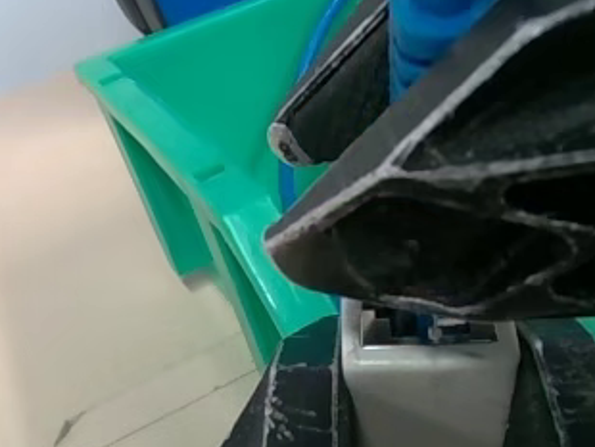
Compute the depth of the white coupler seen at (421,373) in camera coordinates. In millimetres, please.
Depth: 71 mm.
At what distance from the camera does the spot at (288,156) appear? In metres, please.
It's about 0.078 m away.
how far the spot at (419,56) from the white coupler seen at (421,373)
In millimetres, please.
My estimate is 29 mm.
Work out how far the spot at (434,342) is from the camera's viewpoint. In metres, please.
0.072 m, roughly.
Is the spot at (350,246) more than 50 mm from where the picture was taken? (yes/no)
Yes
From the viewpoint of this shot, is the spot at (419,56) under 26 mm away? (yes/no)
No
